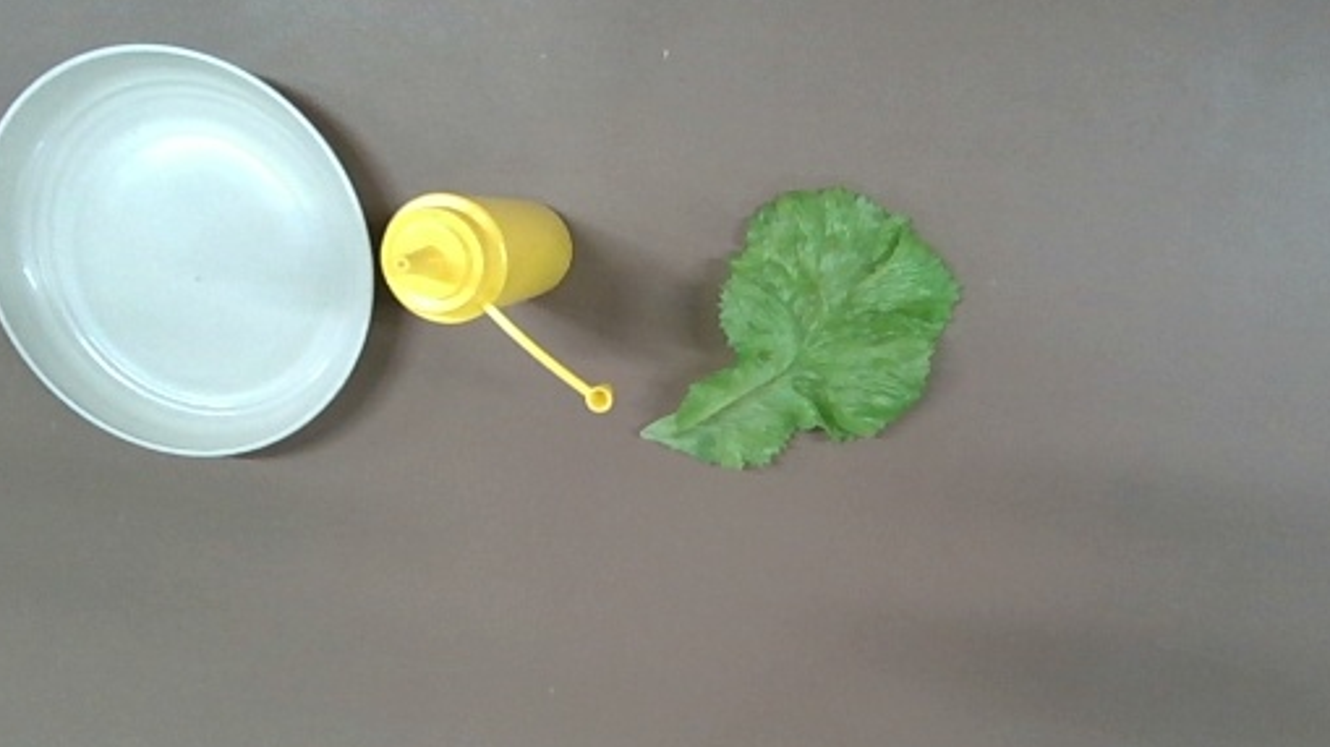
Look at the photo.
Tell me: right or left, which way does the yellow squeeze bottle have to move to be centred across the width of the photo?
right
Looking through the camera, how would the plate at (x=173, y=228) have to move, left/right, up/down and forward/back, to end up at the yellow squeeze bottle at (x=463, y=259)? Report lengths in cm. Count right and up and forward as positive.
(18, -5, -14)
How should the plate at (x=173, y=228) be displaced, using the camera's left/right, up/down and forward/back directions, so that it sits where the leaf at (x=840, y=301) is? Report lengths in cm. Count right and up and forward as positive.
(34, -4, -1)
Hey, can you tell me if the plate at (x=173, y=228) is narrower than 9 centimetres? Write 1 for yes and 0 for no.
0
